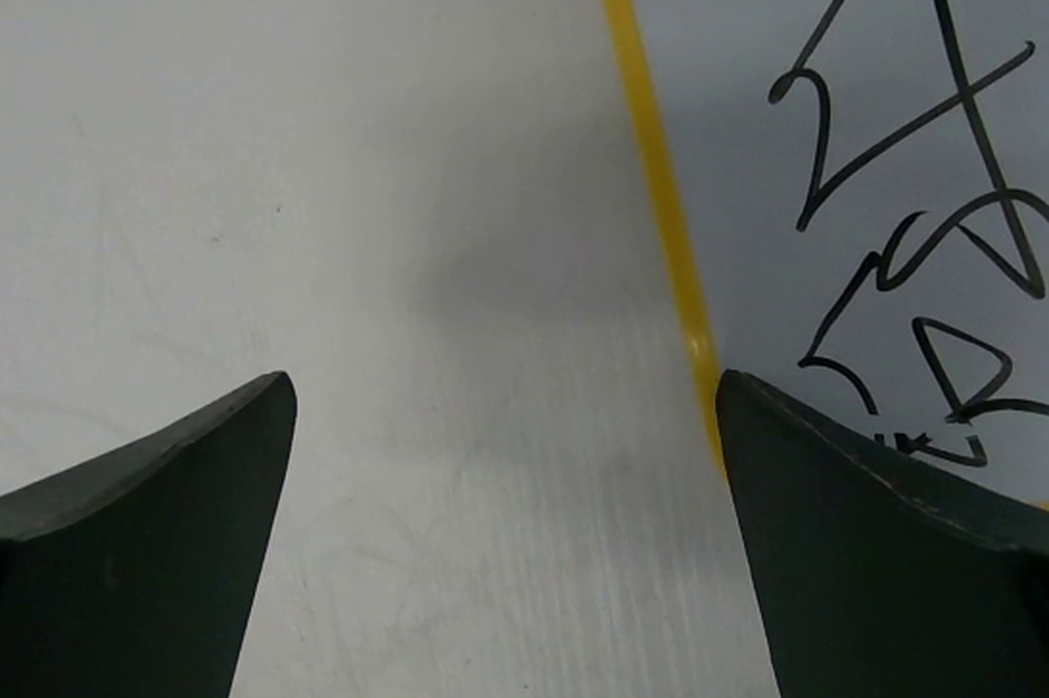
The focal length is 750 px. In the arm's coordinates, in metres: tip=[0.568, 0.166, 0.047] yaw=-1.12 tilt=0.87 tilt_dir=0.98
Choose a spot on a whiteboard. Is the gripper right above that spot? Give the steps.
Whiteboard: at (881, 20)
Spot straight below the gripper: (576, 362)
Offset right in the image: about 0.061 m
Offset up in the image: about 0.071 m
Image right, in the arm's axes = (cos(yaw), sin(yaw)) = (cos(-1.12), sin(-1.12)) = (0.436, -0.900)
Image up, in the arm's axes = (-sin(yaw), cos(yaw)) = (0.900, 0.436)
Move = offset right * image right + offset up * image up = 0.061 * (0.436, -0.900) + 0.071 * (0.900, 0.436) = (0.090, -0.024) m
Target = tip + move = (0.568, 0.166) + (0.090, -0.024) = (0.658, 0.142) m
Length of the move = sqrt(0.090^2 + (-0.024)^2) = 0.093 m
Lined up (within 0.02 m)? 0.093 >= 0.02, so no
